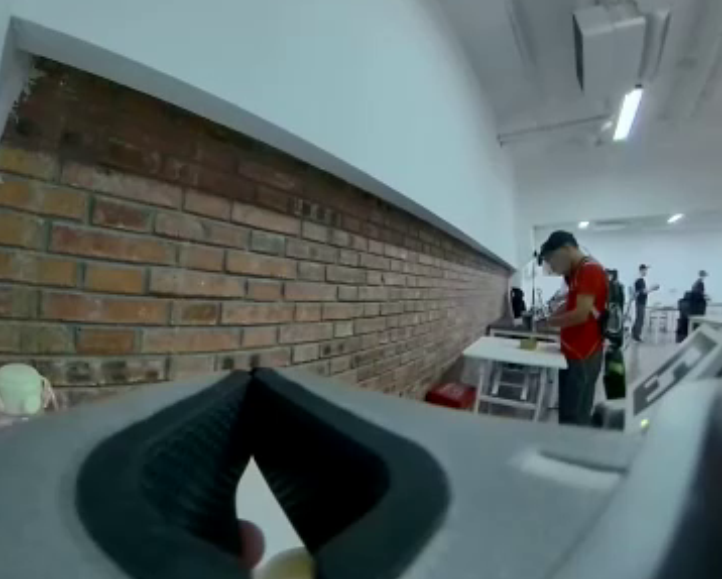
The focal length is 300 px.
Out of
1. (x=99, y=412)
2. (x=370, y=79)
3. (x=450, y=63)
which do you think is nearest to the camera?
(x=99, y=412)

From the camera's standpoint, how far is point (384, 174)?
89.6cm

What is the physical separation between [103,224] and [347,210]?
2.496 ft

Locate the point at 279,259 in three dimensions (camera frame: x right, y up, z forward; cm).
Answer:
(-20.5, 7.5, 76.2)

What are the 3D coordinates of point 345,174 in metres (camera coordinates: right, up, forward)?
(-0.031, 0.319, 0.824)

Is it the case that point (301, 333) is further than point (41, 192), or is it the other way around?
point (301, 333)

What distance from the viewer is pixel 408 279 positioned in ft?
4.871

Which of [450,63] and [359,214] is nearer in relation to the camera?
[359,214]

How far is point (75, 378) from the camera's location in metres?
0.371

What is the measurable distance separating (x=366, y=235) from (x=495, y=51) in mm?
2633

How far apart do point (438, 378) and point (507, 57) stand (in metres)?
2.840

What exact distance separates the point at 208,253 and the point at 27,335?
1.250ft

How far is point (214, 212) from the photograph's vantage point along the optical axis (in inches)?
22.79

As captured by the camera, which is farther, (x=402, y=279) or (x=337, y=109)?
(x=402, y=279)

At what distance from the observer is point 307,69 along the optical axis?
0.569 meters

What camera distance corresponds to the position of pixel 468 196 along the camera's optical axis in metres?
1.884

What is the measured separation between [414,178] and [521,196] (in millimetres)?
4774

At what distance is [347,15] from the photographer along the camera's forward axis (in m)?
0.698

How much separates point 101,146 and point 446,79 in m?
1.847

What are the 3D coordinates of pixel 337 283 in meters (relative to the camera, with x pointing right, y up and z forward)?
(-0.072, 0.018, 0.996)

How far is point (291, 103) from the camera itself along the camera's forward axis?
1.761 ft

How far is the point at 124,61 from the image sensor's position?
259 mm

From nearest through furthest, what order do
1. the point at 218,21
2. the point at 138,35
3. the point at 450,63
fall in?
the point at 138,35, the point at 218,21, the point at 450,63
